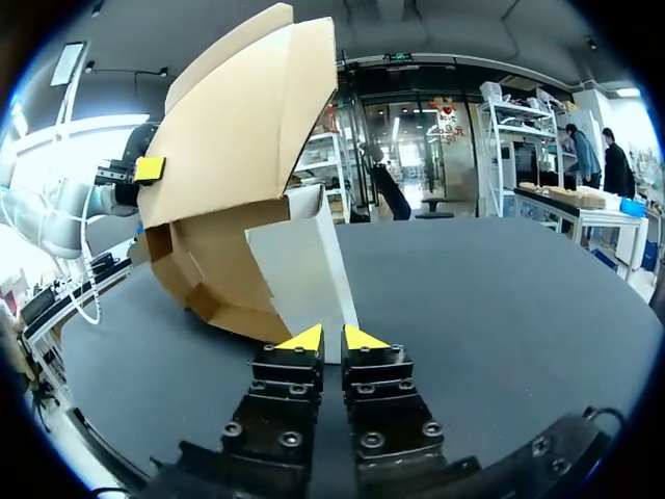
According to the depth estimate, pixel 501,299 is 19 cm from the camera.
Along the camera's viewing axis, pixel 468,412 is 9 cm out.
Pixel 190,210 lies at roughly 13 cm from the camera.
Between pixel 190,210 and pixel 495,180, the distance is 325 cm.
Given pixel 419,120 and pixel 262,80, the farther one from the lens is pixel 419,120.
